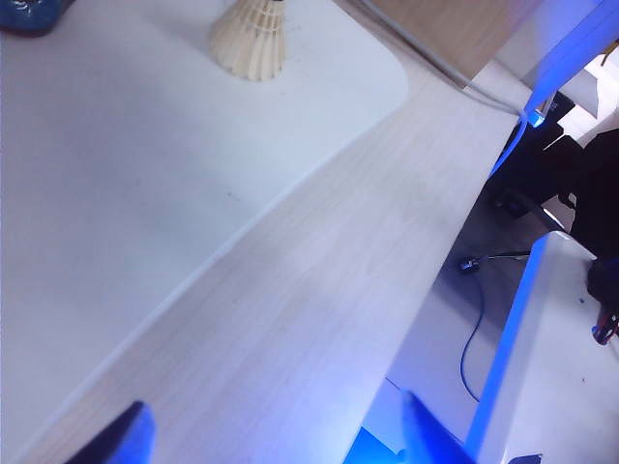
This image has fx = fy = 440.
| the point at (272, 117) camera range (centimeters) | 34.2 |
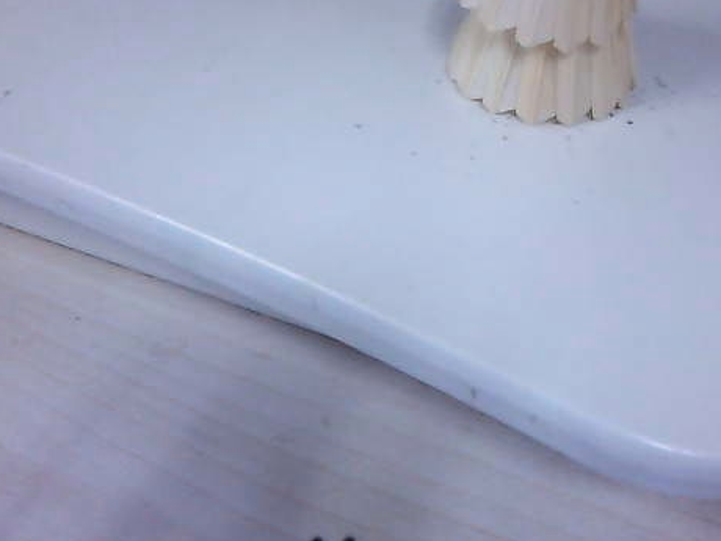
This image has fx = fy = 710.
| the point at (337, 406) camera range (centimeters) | 22.0 |
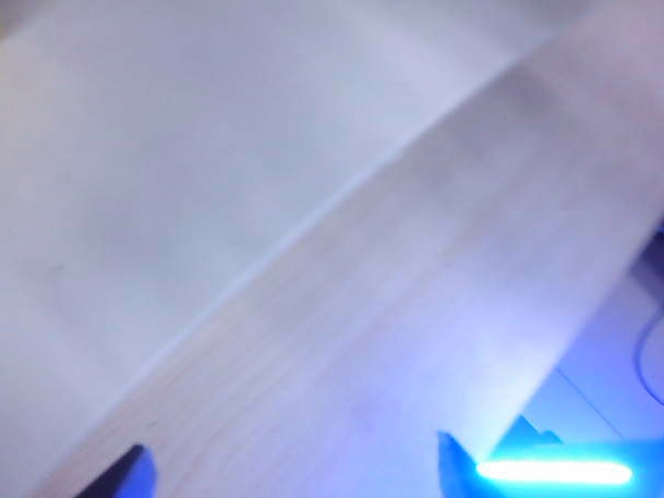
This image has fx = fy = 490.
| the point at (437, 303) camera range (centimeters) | 29.4 |
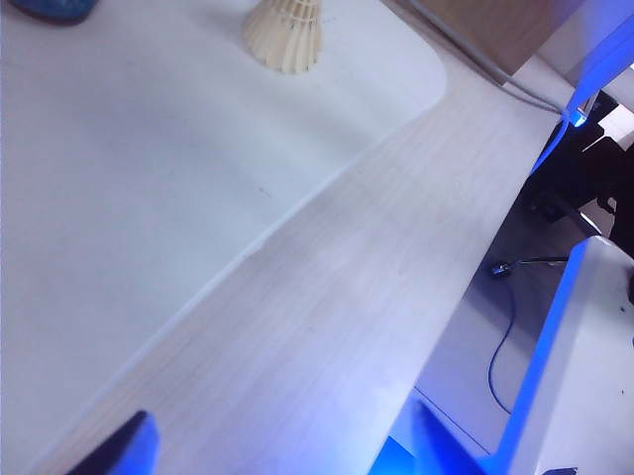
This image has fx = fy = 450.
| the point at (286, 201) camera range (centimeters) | 29.8 |
